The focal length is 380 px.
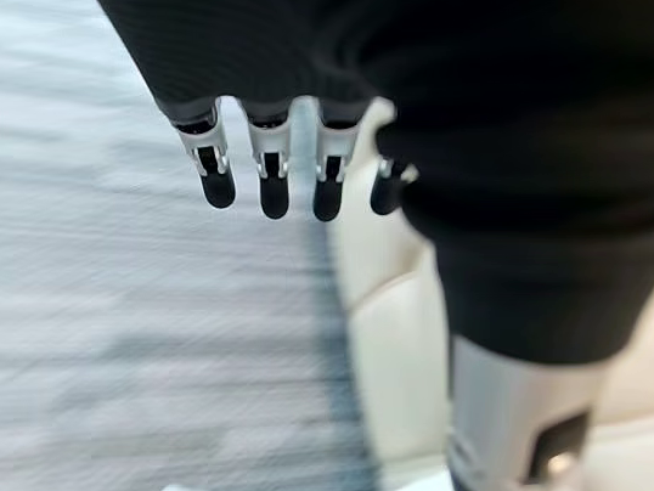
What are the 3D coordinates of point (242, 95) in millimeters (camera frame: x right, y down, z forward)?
(-20, -35, 94)

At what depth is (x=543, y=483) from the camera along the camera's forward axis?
89mm

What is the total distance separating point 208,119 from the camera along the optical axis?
0.135m

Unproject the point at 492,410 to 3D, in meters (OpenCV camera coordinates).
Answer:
(0.034, 0.033, 0.075)

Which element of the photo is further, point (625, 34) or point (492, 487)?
point (492, 487)

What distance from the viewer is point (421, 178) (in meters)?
0.066

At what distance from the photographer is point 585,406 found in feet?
0.241

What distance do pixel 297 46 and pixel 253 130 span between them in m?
0.091

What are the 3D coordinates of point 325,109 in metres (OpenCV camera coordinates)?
(-0.001, -0.044, 0.130)

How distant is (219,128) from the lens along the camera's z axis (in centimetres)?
14.6

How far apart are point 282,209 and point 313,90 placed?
0.123 meters

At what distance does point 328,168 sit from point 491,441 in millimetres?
127

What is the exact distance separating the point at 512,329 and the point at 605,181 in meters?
0.024

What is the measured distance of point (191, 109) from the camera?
4.59 inches

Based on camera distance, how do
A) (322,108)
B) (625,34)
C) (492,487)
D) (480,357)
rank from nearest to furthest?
(625,34) → (480,357) → (492,487) → (322,108)

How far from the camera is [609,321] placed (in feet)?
0.196

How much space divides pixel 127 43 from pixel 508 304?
9.1 cm

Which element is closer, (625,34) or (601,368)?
(625,34)

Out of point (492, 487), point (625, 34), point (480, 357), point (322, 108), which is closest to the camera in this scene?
point (625, 34)

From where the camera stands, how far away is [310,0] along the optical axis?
6.1 cm

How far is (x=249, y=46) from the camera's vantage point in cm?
7.7

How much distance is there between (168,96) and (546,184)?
89 mm

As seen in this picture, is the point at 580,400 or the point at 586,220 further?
the point at 580,400
